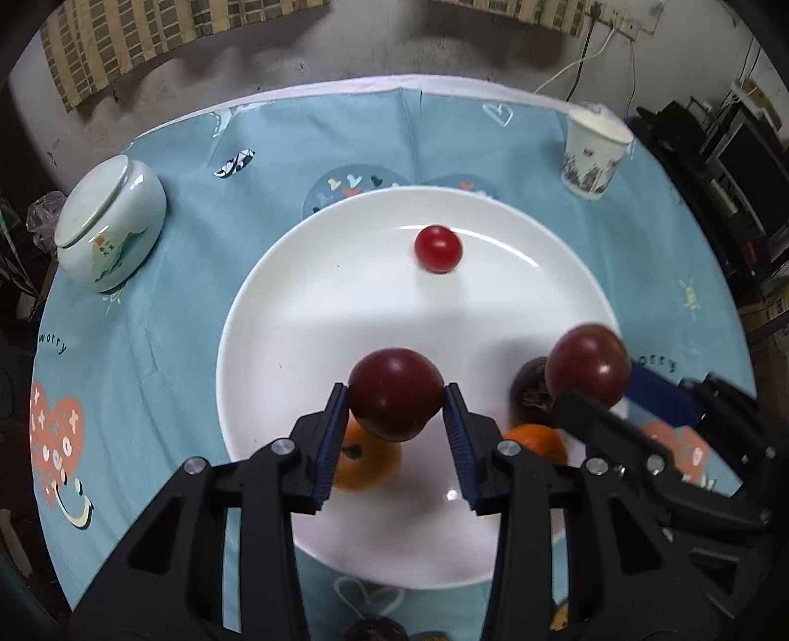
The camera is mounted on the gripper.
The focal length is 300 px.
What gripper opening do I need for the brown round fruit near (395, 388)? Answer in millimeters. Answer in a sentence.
Width-wise, the brown round fruit near (395, 388) comes in at 36 millimeters.

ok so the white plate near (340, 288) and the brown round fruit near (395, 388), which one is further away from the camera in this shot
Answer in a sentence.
Of the two, the white plate near (340, 288) and the brown round fruit near (395, 388), the farther is the white plate.

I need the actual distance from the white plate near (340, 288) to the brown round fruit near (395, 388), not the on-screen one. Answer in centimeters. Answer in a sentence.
The real-world distance between the white plate near (340, 288) and the brown round fruit near (395, 388) is approximately 10.9 centimeters.

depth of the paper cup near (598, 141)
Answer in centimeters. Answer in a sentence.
The paper cup near (598, 141) sits 19.9 centimeters from the camera.

